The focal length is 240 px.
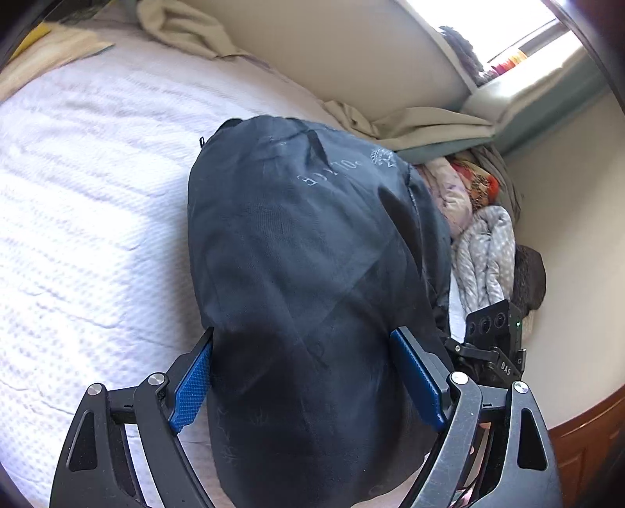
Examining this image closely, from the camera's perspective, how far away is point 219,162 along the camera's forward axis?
0.15m

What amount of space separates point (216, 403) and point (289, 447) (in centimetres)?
4.0

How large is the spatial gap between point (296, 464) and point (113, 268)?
7.56 inches

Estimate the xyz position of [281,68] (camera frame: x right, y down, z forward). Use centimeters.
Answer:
(-8.2, -67.0, 60.9)

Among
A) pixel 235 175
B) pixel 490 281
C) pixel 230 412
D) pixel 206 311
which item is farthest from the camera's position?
pixel 490 281

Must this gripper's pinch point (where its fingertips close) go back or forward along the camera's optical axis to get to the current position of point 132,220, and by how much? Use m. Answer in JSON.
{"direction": "forward", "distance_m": 0.051}

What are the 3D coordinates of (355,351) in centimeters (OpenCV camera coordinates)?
(2.1, 3.7, 9.6)

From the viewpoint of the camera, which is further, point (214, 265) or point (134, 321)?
point (134, 321)

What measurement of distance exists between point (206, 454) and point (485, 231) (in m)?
0.87

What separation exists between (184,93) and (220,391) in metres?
0.44

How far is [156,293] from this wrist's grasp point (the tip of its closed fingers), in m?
0.13

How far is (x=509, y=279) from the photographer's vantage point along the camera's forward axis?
0.56 metres

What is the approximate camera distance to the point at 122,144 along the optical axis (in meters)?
0.20

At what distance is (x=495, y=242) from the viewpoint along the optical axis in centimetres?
56.9

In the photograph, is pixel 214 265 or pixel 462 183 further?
pixel 462 183

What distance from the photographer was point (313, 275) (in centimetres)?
10.4

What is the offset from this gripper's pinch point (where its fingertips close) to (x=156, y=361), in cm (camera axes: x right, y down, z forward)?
(-11.3, 3.8, 1.6)

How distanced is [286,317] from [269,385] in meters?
0.03

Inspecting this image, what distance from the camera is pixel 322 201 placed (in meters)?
0.12

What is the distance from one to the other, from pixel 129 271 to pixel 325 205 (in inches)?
6.60

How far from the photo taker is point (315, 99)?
26.95 inches

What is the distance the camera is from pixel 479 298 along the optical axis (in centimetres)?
59.3

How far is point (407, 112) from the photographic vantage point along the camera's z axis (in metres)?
0.73

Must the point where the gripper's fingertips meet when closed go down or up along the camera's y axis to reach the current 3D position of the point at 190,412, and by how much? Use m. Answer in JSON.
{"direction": "down", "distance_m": 0.021}

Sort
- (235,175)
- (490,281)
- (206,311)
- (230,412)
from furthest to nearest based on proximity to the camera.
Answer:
(490,281) → (235,175) → (206,311) → (230,412)

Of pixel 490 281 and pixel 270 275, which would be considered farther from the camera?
pixel 490 281

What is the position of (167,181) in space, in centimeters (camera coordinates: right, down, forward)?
(-15.5, -9.5, 22.6)
